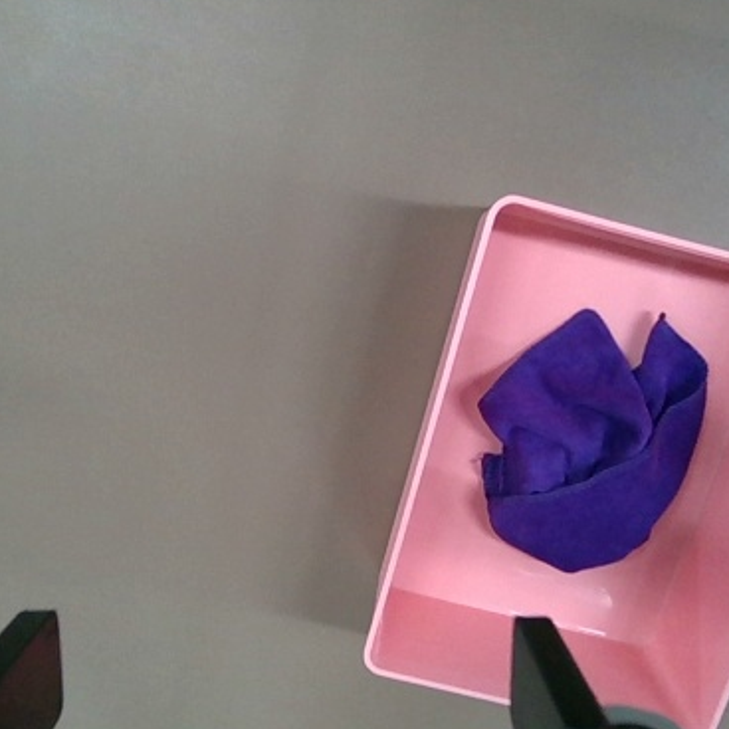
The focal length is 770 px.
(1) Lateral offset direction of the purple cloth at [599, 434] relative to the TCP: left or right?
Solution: Right for the purple cloth at [599, 434].
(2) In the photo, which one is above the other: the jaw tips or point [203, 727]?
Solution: In the photo, the jaw tips are above point [203, 727].
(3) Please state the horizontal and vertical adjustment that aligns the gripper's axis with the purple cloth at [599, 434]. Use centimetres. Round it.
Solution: Move 19 cm right and 4 cm down.
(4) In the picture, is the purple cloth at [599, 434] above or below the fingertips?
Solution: In the picture, the purple cloth at [599, 434] is above the fingertips.
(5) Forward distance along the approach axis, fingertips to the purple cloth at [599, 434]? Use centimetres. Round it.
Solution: That'd be 38 cm.
